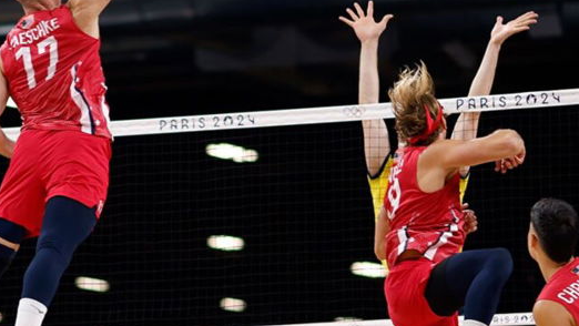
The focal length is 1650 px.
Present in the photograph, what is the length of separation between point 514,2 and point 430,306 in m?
12.0

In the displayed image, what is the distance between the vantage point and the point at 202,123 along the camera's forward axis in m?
12.8

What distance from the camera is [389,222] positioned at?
1023 centimetres

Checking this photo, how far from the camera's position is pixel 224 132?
3053 cm

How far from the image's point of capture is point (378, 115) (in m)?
11.9

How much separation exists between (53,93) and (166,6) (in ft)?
41.9

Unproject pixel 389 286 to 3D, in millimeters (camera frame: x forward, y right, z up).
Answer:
(9933, 605, -745)

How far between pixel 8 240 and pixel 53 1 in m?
1.48

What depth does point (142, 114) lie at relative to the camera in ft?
100

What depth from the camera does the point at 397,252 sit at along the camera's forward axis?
32.7 ft

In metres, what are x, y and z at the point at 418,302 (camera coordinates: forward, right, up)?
(9.83, 0.77, -0.83)

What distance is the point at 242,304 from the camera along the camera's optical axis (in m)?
34.5

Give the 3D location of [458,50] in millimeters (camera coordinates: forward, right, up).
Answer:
(24764, 2538, 1689)

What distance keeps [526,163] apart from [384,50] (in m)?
2.74

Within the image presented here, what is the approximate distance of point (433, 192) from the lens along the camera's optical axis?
9.89 m

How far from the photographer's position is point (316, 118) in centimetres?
1232

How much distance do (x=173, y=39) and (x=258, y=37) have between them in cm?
120
